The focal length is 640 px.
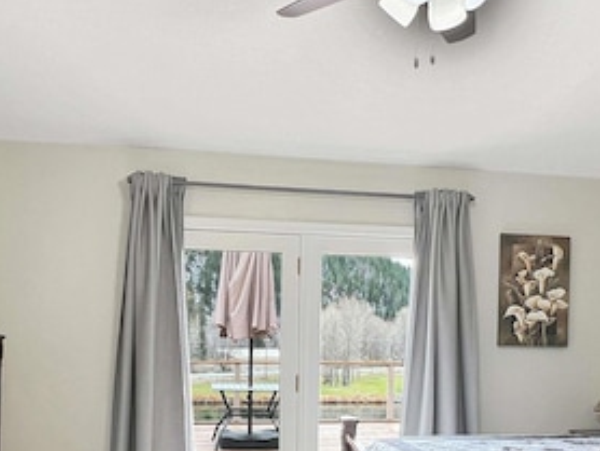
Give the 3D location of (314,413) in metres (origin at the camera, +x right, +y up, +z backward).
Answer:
(0.09, -1.24, -4.05)

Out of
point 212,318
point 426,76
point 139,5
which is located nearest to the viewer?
point 139,5

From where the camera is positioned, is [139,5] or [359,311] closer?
[139,5]

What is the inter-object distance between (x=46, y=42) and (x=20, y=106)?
2.17 ft

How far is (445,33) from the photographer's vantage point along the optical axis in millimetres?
2555

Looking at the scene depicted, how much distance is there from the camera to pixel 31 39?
10.1 feet

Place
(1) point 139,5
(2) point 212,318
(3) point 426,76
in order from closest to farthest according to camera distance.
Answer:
(1) point 139,5
(3) point 426,76
(2) point 212,318

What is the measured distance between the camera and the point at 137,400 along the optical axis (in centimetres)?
365

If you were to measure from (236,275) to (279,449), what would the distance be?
1167 mm

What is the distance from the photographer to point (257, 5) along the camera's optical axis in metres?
2.90

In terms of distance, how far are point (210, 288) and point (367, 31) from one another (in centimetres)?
181

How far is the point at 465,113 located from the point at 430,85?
0.37 metres

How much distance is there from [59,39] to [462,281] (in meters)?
2.68

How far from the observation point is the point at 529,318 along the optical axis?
432cm

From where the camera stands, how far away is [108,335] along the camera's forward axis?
152 inches

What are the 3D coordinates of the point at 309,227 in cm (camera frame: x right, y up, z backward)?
(6, -4, -417)

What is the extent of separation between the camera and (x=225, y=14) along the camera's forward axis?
9.67 ft

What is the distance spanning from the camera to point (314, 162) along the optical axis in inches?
168

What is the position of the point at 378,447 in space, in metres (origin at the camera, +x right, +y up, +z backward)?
(0.39, -1.10, -3.01)

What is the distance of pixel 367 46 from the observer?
126 inches

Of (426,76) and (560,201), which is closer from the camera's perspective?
(426,76)

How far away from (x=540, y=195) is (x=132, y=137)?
2.73 m

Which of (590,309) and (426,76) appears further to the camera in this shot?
(590,309)
